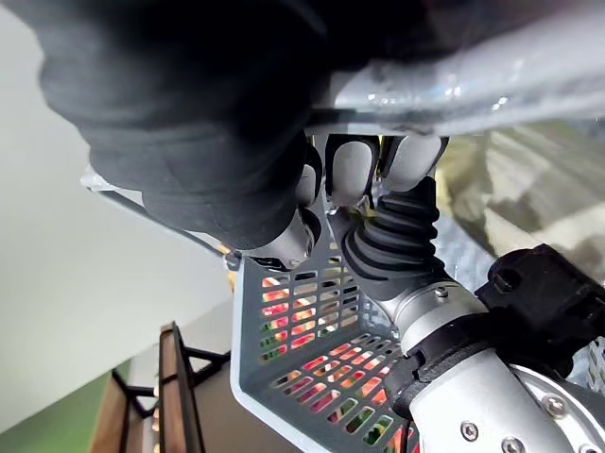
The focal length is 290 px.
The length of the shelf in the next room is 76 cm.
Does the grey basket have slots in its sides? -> Yes, the grey basket has rows of slots in it.
Tell which is farther away: the spot at pixel (495, 405) or the spot at pixel (244, 353). Return JSON. -> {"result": "spot at pixel (244, 353)"}
Estimate depth: the spot at pixel (337, 317). Report lengths in meters. Return JSON. -> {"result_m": 0.374}
Where along the depth axis is the bar at (473, 79), counting from the camera, in meters? Return JSON. -> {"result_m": 0.058}
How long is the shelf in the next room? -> The shelf in the next room is 76 cm long.
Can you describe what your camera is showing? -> A robotic hand with pale finger pads and black ribbed sleeves is close to the camera, with a grey slotted plastic basket behind it, colourful items showing through the slots, and a pale wall beyond.
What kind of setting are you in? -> You are indoors, in a room with a plain, pale wall.
Tell me the distance between the camera and the spot at pixel (570, 312). Report lengths in meters. Return JSON. -> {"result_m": 0.113}
